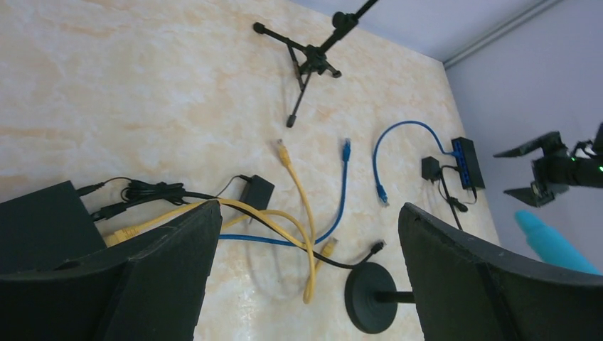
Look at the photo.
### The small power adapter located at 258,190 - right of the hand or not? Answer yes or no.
no

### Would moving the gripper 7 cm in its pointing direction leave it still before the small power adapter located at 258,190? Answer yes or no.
yes

